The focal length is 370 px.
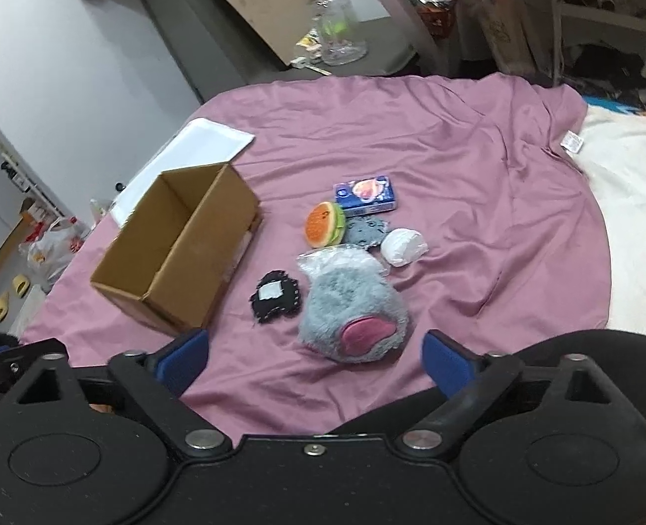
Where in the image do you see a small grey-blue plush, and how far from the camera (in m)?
(365,229), 0.416 m

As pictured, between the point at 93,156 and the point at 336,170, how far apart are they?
1437mm

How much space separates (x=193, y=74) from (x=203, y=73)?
83 mm

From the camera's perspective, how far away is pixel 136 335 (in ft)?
1.526

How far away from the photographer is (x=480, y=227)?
378 mm

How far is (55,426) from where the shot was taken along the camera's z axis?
50mm

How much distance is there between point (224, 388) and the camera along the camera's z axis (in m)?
0.347

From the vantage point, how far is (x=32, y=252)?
50.24 inches

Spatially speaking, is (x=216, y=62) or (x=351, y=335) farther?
(x=216, y=62)

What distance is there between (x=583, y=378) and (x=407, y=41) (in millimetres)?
922

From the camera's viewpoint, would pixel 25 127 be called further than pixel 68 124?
No

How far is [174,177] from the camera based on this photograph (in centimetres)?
49.6

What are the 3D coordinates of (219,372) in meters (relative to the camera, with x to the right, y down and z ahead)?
(-0.111, 0.119, 0.378)

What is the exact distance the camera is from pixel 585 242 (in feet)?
1.029

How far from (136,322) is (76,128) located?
134.8cm

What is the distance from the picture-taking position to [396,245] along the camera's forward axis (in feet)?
1.224

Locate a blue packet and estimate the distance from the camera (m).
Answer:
(365, 193), 0.441 m

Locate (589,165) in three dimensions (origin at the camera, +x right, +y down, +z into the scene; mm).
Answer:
(334, -115, 362)

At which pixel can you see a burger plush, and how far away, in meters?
(323, 224), 0.407 meters

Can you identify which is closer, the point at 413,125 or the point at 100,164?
the point at 413,125
